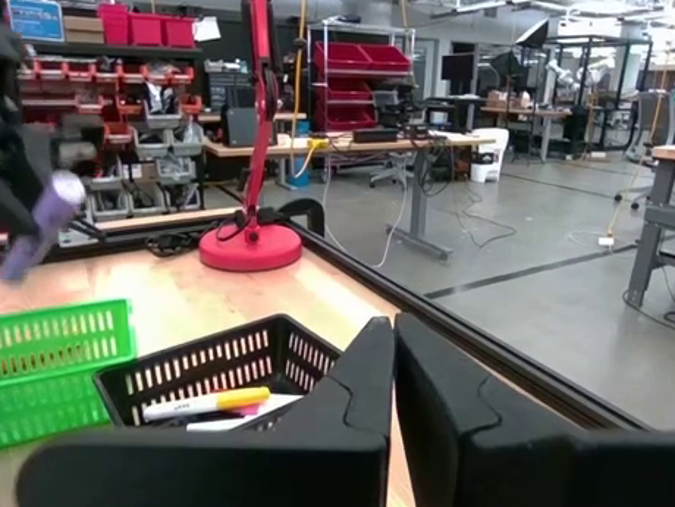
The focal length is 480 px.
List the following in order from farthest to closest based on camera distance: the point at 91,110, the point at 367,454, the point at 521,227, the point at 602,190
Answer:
the point at 602,190, the point at 521,227, the point at 91,110, the point at 367,454

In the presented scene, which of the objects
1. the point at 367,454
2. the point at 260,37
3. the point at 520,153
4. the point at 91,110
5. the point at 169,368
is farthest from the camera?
the point at 520,153

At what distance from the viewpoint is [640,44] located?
4893mm

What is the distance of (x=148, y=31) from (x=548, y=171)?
4.413 meters

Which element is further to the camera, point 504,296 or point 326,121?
point 326,121

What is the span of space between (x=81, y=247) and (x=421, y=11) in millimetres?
5226

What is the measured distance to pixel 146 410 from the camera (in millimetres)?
330

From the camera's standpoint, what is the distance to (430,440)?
7.5 centimetres

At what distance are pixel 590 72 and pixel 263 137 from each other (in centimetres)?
576.8

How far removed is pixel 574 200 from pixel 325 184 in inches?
91.88

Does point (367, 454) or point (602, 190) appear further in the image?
point (602, 190)

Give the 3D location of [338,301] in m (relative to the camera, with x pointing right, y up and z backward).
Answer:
(0.001, -0.056, -0.554)

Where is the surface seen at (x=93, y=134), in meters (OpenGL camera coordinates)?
(-0.199, 0.097, -0.387)

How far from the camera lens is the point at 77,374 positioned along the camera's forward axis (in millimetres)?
323

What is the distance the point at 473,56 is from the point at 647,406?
4285 mm

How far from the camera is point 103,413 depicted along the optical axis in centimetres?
34.3

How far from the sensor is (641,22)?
15.946ft

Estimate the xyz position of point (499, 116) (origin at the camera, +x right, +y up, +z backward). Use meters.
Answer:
(1.859, 1.566, -5.448)

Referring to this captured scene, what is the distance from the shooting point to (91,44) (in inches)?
77.25

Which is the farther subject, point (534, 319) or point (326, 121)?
point (326, 121)

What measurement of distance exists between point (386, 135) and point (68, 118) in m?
2.644

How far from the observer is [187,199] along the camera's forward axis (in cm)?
246.3

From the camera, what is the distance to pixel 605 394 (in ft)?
5.589
